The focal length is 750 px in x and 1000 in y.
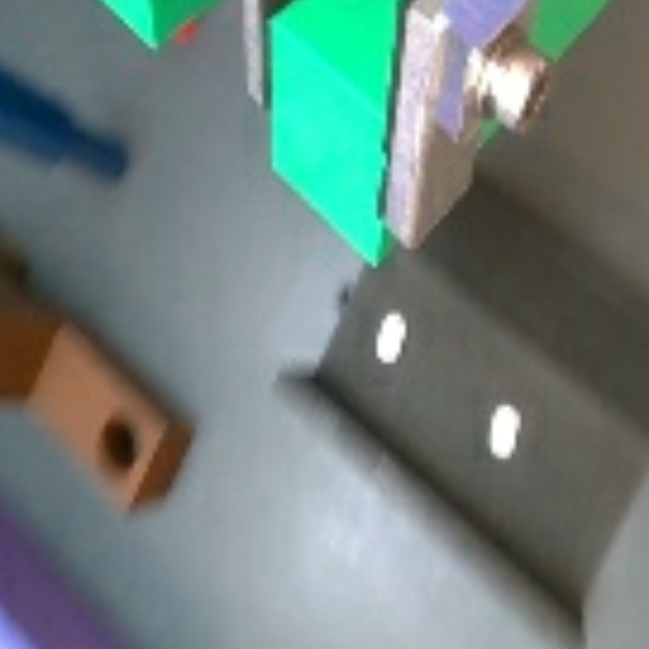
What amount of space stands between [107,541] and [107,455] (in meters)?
0.04

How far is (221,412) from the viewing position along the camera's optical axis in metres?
0.33

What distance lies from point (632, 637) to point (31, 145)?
26.4 cm

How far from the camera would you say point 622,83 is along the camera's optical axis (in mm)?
288

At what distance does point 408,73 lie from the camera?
4.79 inches

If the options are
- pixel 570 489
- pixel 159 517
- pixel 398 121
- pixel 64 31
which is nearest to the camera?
pixel 398 121

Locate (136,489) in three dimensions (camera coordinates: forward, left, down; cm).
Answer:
(30.3, 7.6, 5.0)

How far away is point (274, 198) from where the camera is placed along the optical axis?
0.33 metres

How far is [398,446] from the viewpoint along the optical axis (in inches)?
11.45

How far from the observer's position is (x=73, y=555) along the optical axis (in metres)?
0.34

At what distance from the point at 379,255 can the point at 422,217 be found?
0.02m

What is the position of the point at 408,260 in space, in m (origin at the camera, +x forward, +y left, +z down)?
(0.301, -0.033, -0.020)

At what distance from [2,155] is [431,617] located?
261 mm

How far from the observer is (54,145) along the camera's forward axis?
0.29m

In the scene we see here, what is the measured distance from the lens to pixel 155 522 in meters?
0.33

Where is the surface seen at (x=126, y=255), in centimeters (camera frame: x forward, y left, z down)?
(34.3, 9.2, -2.4)

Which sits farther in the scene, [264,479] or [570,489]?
[264,479]

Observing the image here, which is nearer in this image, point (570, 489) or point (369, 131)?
point (369, 131)

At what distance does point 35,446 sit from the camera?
0.35 meters

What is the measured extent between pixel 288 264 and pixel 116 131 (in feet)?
0.33

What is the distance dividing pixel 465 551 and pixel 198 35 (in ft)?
0.68

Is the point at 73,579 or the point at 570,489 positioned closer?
the point at 570,489

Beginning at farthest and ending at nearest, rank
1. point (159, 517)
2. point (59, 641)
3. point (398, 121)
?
point (159, 517), point (59, 641), point (398, 121)
